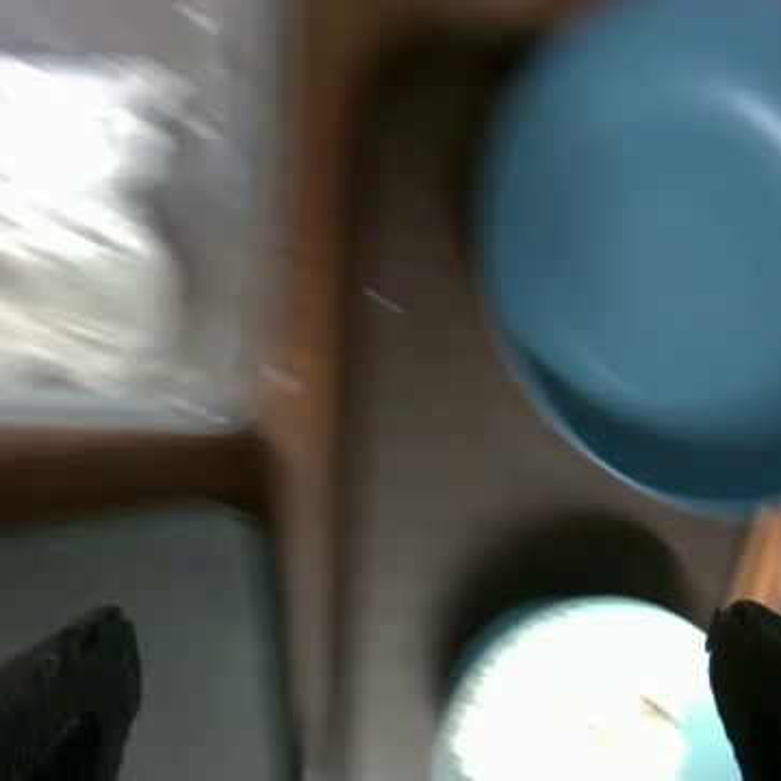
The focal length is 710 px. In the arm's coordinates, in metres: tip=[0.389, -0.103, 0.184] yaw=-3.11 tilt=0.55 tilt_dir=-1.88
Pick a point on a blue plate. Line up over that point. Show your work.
Blue plate: at (725, 235)
Where the gripper would land: (321, 502)
Offset right in the image ≈ 0.175 m
Offset up in the image ≈ 0.117 m
Image right, in the arm's axes = (cos(yaw), sin(yaw)) = (cos(-3.11), sin(-3.11)) = (-1.000, -0.032)
Image up, in the arm's axes = (-sin(yaw), cos(yaw)) = (0.032, -1.000)
Move = offset right × image right + offset up × image up = 0.175 × (-1.000, -0.032) + 0.117 × (0.032, -1.000) = (-0.171, -0.123) m
New position = tip + move = (0.389, -0.103) + (-0.171, -0.123) = (0.218, -0.226) m
Distance to move = √((-0.171)² + (-0.123)²) = 0.211 m
Lined up to begin with (within 0.02 m)? 0.211 ≥ 0.02, so no
